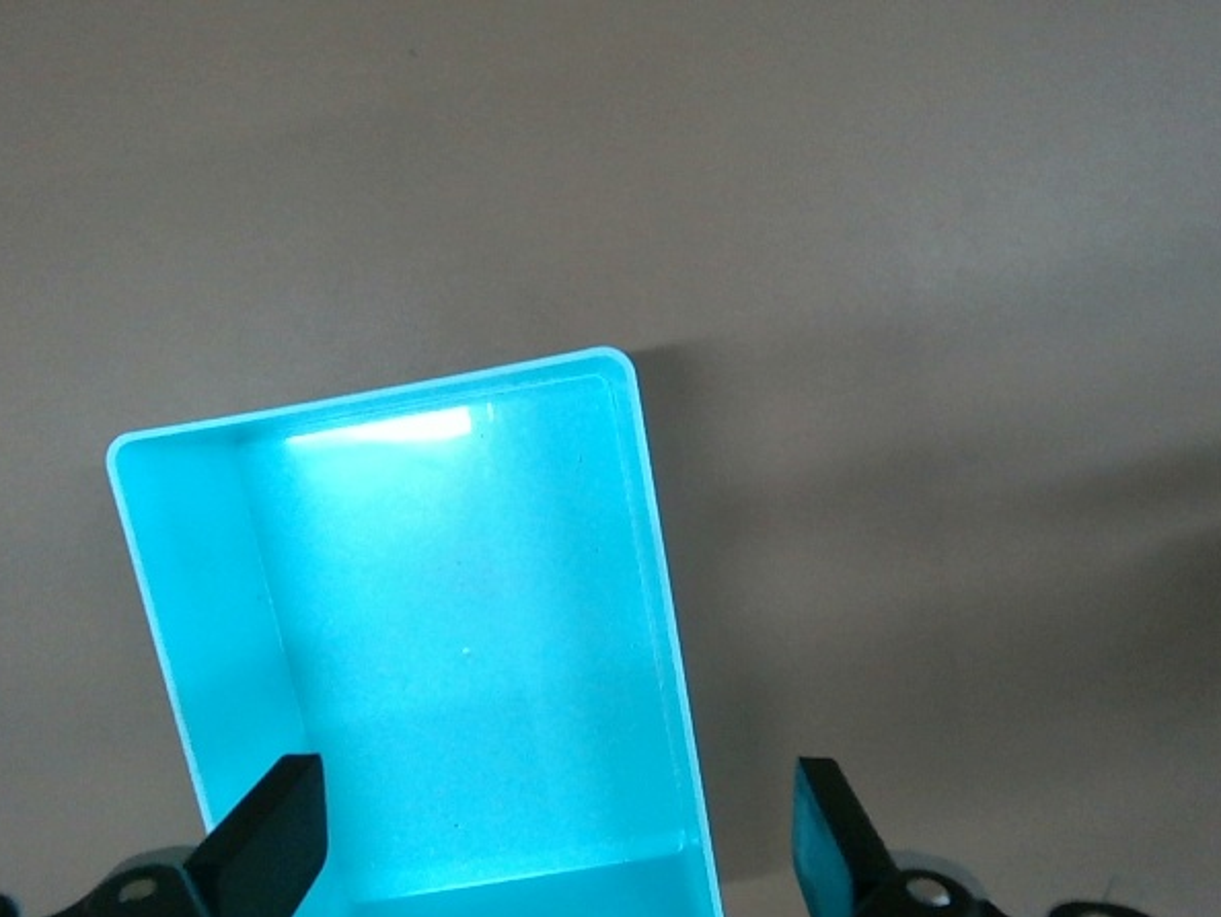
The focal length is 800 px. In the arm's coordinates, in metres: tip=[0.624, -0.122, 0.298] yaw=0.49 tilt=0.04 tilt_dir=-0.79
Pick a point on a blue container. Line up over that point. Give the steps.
Blue container: pixel (192, 617)
Going straight down, the gripper lands at: (586, 546)
Gap right in the picture ≈ -0.194 m
Gap up in the picture ≈ -0.020 m
Picture right, in the arm's axes = (cos(yaw), sin(yaw)) = (cos(0.49), sin(0.49)) = (0.882, 0.471)
Picture up, in the arm's axes = (-sin(yaw), cos(yaw)) = (-0.471, 0.882)
Move = gap right × picture right + gap up × picture up = -0.194 × (0.882, 0.471) + (-0.020) × (-0.471, 0.882) = (-0.162, -0.109) m
Target = tip + move = (0.624, -0.122) + (-0.162, -0.109) = (0.462, -0.231) m
Distance to move = √((-0.162)² + (-0.109)²) = 0.195 m
Lined up already (within 0.02 m)? 0.195 ≥ 0.02, so no
